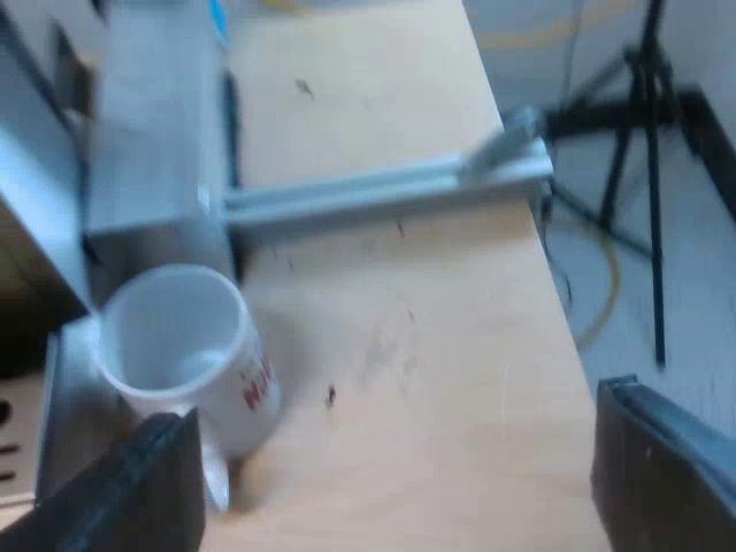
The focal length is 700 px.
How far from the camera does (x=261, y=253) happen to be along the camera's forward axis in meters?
0.521

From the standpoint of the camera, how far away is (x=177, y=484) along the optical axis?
97 millimetres

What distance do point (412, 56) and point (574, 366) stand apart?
1.106 ft

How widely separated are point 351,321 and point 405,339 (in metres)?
0.040

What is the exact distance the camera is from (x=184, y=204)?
45.3cm

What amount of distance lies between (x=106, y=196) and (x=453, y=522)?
0.300 m

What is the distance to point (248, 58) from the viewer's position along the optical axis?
2.165 feet

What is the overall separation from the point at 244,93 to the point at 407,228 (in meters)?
0.222

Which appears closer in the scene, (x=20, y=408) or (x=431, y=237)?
(x=20, y=408)

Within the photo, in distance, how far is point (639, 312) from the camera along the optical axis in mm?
1273

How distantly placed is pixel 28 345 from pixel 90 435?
0.074 meters

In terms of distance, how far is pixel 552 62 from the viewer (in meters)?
1.398

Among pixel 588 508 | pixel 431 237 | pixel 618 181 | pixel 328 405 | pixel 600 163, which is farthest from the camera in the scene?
pixel 600 163

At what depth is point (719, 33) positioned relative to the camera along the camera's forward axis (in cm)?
138.0

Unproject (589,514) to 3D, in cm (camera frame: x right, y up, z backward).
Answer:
(11.7, -12.6, -39.4)

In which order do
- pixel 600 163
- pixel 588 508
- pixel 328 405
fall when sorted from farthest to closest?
pixel 600 163 > pixel 328 405 > pixel 588 508

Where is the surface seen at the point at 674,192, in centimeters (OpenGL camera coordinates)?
(59.8, 19.5, -143.1)

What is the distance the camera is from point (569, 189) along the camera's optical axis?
1459 mm

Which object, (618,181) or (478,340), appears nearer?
(478,340)

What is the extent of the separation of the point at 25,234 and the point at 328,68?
1.122 feet

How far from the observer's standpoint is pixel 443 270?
0.497 metres

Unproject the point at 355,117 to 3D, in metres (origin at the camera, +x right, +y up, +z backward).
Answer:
(-0.019, 0.147, -0.602)
